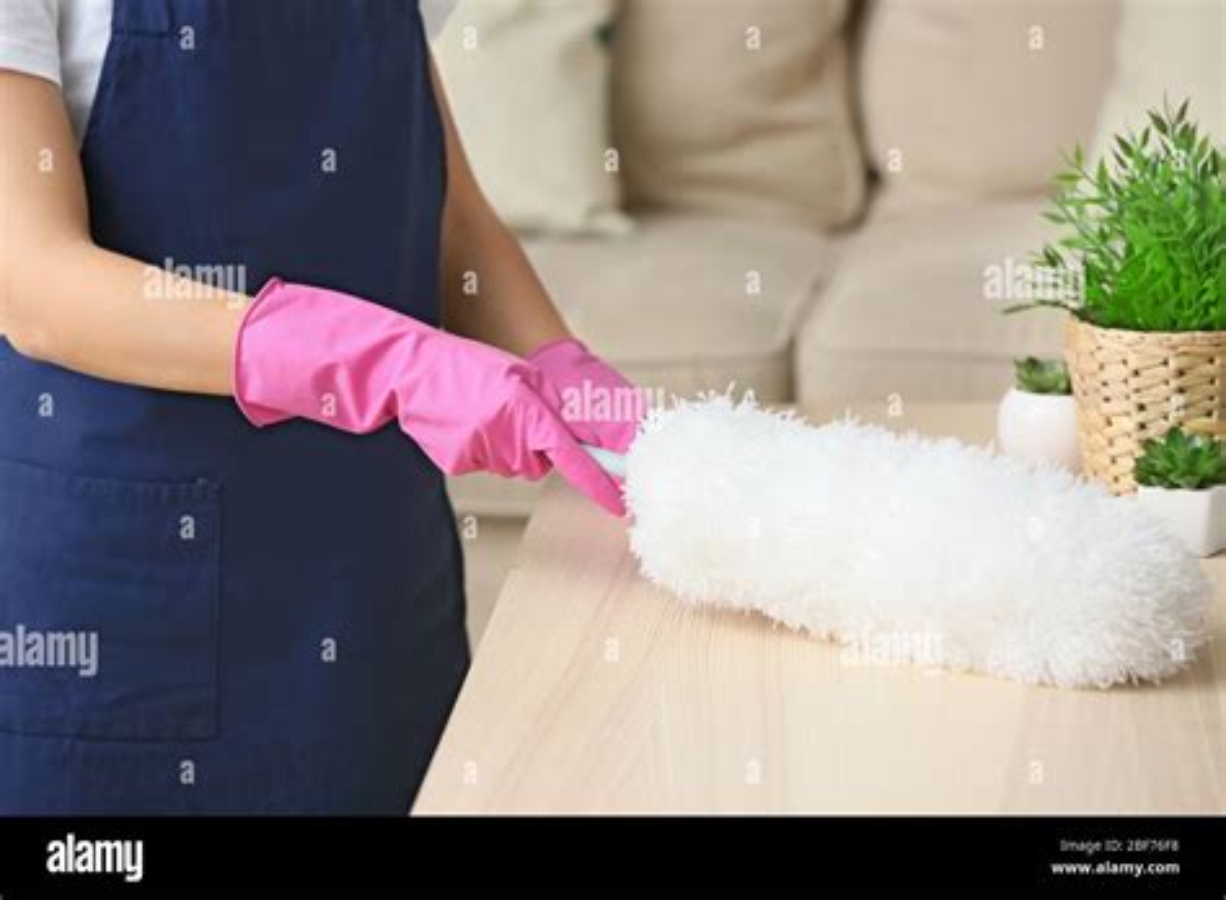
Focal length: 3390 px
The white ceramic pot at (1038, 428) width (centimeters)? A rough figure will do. About 6 cm.
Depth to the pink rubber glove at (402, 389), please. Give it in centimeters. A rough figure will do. About 210 cm.
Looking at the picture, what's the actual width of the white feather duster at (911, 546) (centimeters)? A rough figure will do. About 13 cm.
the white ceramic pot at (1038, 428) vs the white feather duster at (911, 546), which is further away The white ceramic pot.
